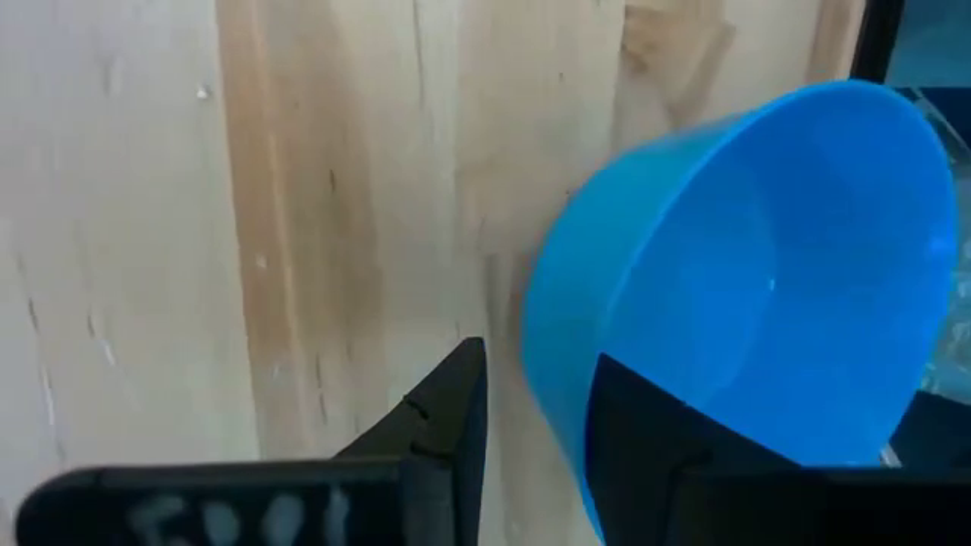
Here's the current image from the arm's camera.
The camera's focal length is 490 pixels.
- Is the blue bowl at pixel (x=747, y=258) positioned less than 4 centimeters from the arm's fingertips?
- No.
